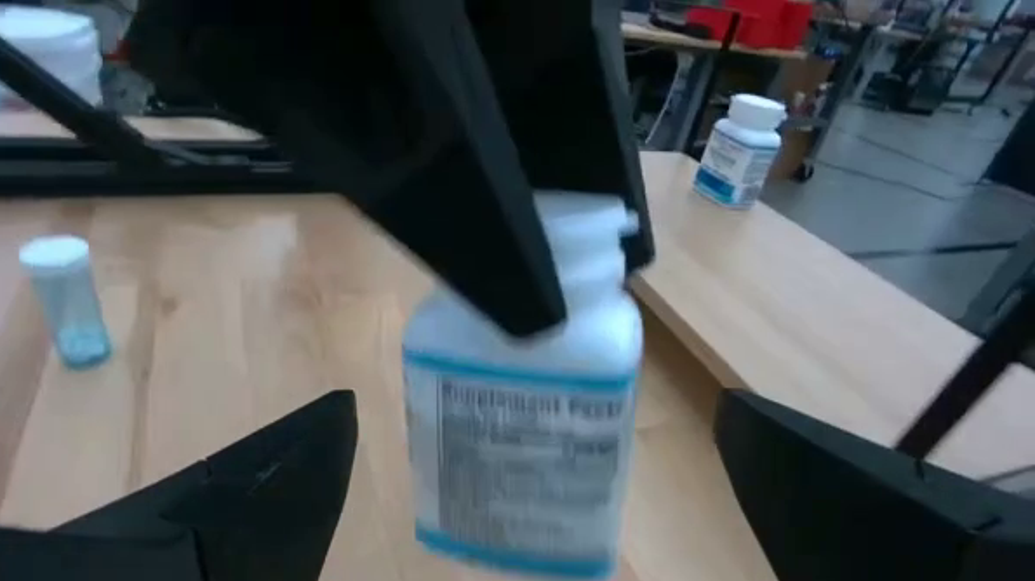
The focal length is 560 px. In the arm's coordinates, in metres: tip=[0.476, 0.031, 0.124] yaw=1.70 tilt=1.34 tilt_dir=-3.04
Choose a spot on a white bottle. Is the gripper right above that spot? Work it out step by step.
White bottle: at (519, 404)
Spot straight below the gripper: (534, 409)
Error right in the picture ≈ -0.003 m
Error up in the picture ≈ 0.000 m
Picture right, in the arm's axes = (cos(yaw), sin(yaw)) = (cos(1.70), sin(1.70)) = (-0.129, 0.992)
Picture up, in the arm's axes = (-sin(yaw), cos(yaw)) = (-0.992, -0.129)
Move = error right * picture right + error up * picture up = -0.003 * (-0.129, 0.992) + 0.000 * (-0.992, -0.129) = (0.000, -0.003) m
Goal = tip + move = (0.476, 0.031) + (0.000, -0.003) = (0.476, 0.028) m
Length of the move = sqrt(0.000^2 + (-0.003)^2) = 0.003 m
Lined up (within 0.02 m)? 0.003 < 0.02, so yes
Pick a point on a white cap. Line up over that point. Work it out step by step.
White cap: at (759, 112)
Spot straight below the gripper: (534, 409)
Error right in the picture ≈ 0.207 m
Error up in the picture ≈ 0.367 m
Picture right, in the arm's axes = (cos(yaw), sin(yaw)) = (cos(1.70), sin(1.70)) = (-0.129, 0.992)
Picture up, in the arm's axes = (-sin(yaw), cos(yaw)) = (-0.992, -0.129)
Move = error right * picture right + error up * picture up = 0.207 * (-0.129, 0.992) + 0.367 * (-0.992, -0.129) = (-0.391, 0.158) m
Goal = tip + move = (0.476, 0.031) + (-0.391, 0.158) = (0.085, 0.189) m
Length of the move = sqrt((-0.391)^2 + 0.158^2) = 0.422 m
Lined up already (within 0.02 m)? 0.422 >= 0.02, so no
